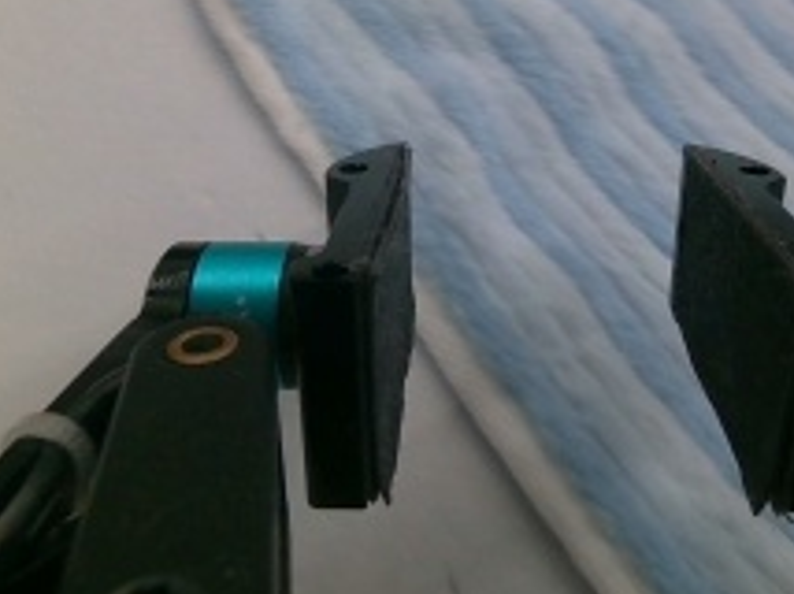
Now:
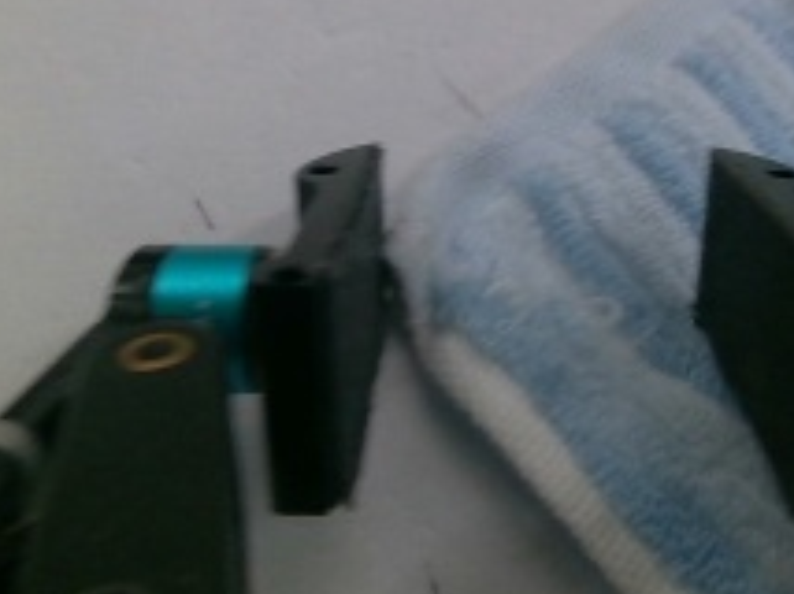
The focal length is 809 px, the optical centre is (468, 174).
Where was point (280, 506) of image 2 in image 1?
[315, 501]
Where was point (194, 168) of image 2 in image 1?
[256, 205]
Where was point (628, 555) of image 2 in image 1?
[620, 569]
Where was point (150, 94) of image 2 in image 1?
[220, 136]
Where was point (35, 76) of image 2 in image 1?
[120, 112]
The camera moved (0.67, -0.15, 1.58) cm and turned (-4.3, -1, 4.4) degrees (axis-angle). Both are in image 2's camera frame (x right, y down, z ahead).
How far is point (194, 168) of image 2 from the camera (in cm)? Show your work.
Match in image 1: (256, 205)
Lens distortion: small
Corrected for the turn = (256, 205) rotated by (4.3, 1, -4.4) degrees = (272, 160)
Shift in x = 272 − 194 = 78 px
Pixels from centre = 272 − 468 = -196 px
Depth = (focal length × move right − pixels from centre × move ahead) ÷ shift = (809 × 0.67 − (-196) × 1.58) ÷ 78 = (542.03 − (-309.68)) ÷ 78 = 851.71 ÷ 78 = 10.9 cm
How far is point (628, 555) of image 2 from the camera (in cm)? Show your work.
Match in image 1: (620, 569)
Lens distortion: small
Corrected for the turn = (620, 569) rotated by (4.3, 1, -4.4) degrees = (656, 485)
Shift in y = 485 − 555 = -70 px
Pixels from centre = 485 − 174 = 311 px
Depth = (focal length × move down − pixels from centre × move ahead) ÷ shift = (809 × (-0.15) − 311 × 1.58) ÷ (-70) = (-121.35 − 491.38) ÷ (-70) = -612.73 ÷ (-70) = 8.8 cm
